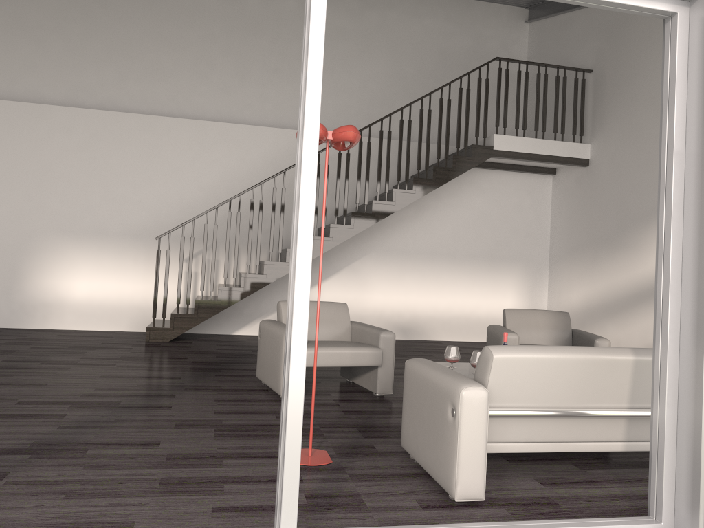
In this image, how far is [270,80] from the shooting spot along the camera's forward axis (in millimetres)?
9853

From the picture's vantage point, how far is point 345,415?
14.0 ft

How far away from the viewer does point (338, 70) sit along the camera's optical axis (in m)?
10.1

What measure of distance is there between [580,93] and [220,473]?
26.6ft

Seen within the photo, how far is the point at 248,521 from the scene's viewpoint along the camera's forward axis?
243 centimetres

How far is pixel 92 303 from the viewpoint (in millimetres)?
8235

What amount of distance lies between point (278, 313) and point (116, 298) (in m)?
3.94

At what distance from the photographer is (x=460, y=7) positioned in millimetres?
10608

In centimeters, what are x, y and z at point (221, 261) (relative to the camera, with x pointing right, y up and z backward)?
(-185, -30, -861)

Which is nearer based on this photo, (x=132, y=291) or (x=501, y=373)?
(x=501, y=373)

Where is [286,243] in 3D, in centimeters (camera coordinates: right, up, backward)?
(-95, -4, -882)

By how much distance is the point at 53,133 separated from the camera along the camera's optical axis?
8.20 meters

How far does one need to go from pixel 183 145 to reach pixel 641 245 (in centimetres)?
621

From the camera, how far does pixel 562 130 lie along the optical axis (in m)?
8.73

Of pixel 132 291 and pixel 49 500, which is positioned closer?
pixel 49 500

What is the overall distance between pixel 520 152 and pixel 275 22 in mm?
4488

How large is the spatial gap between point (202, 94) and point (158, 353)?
4.65 meters

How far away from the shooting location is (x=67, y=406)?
13.4 feet

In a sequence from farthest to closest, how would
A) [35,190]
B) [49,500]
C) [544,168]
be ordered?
1. [544,168]
2. [35,190]
3. [49,500]

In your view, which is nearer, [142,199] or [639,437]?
[639,437]

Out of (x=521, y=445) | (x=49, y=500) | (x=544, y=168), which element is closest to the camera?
(x=49, y=500)

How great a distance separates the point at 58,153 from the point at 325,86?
4.20 metres

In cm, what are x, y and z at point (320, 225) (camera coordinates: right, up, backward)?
(-47, 22, -893)
